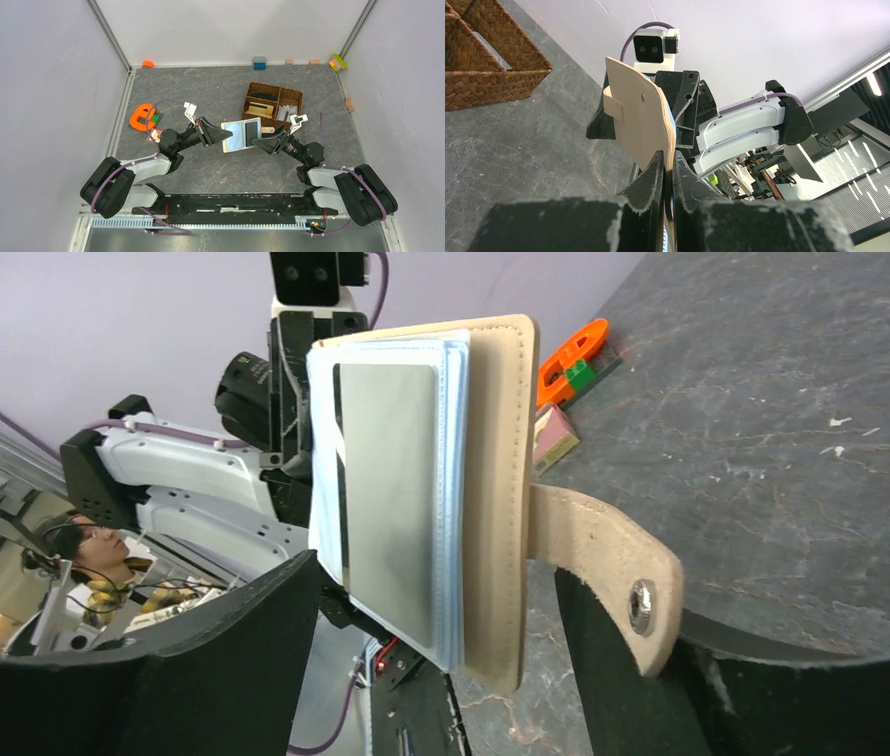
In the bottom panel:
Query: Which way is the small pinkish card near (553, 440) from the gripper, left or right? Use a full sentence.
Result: Relative to the gripper, the small pinkish card near (553, 440) is on the right.
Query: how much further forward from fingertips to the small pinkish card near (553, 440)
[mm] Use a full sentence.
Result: Ignoring sideways offset, the small pinkish card near (553, 440) is ahead of the fingertips along the gripper's pointing direction by 316 millimeters.
